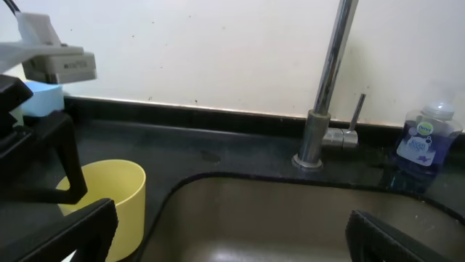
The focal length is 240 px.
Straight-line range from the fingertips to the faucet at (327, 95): 33 cm.
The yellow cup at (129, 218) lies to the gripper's left.
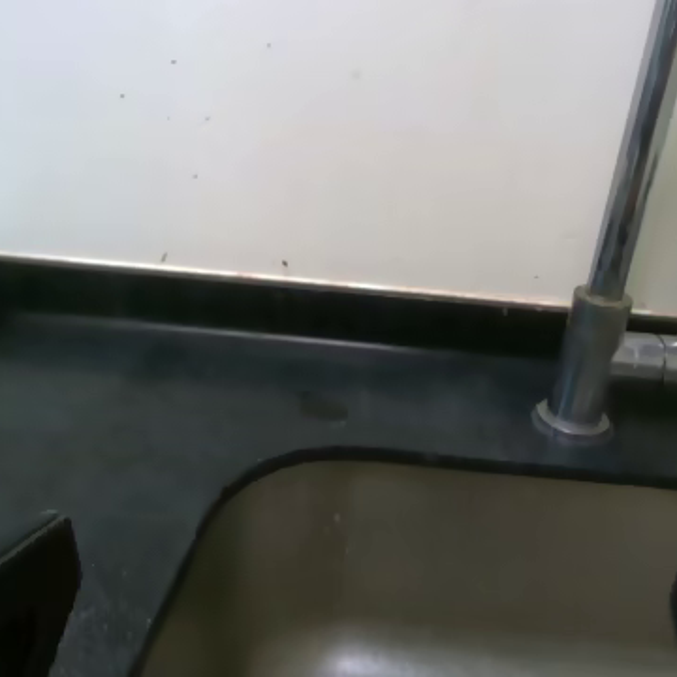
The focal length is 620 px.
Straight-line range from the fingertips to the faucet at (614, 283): 33 cm.
